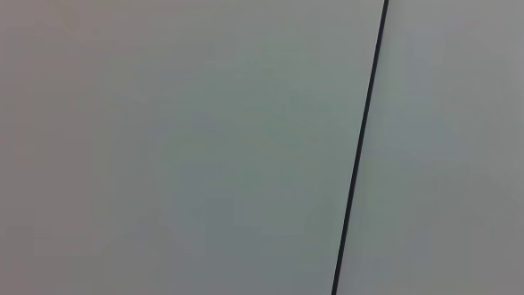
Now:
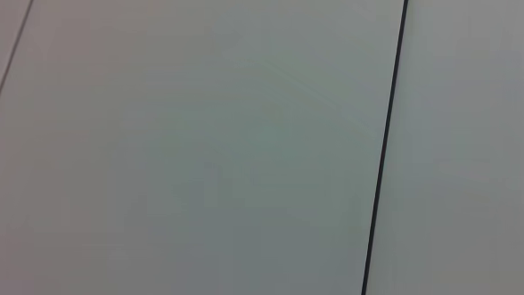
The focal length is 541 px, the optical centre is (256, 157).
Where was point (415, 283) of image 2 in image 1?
[395, 265]
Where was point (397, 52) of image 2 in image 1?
[385, 6]
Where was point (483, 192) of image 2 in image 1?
[475, 166]
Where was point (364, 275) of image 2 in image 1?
[338, 255]
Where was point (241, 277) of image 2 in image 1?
[197, 254]
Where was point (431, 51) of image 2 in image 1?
[423, 7]
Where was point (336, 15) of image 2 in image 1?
out of view
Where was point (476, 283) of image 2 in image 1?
[463, 267]
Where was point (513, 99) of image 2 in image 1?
[512, 63]
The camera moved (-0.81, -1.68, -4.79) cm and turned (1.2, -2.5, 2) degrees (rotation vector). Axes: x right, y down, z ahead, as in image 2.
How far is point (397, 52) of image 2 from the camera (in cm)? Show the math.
Same point in image 1: (385, 6)
Lens distortion: small
Corrected for the turn = (385, 6) rotated by (-1.2, 2.5, -2) degrees = (404, 12)
Shift in y = 12 - 52 = -40 px
Pixels from centre = 12 - 157 = -145 px
Depth = (focal length * move down - pixels from centre * move ahead) / shift = (541 * (-1.68) - (-145) * (-4.79)) / (-40) = (-908.88 - 694.55) / (-40) = -1603.43 / (-40) = 40.1 cm
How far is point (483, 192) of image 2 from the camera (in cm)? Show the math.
Same point in image 1: (475, 166)
Lens distortion: small
Corrected for the turn = (475, 166) rotated by (-1.2, 2.5, -2) degrees = (503, 169)
Shift in y = 169 - 192 = -23 px
Pixels from centre = 169 - 157 = 12 px
Depth = (focal length * move down - pixels from centre * move ahead) / shift = (541 * (-1.68) - 12 * (-4.79)) / (-23) = (-908.88 - (-57.48)) / (-23) = -851.4 / (-23) = 37.0 cm
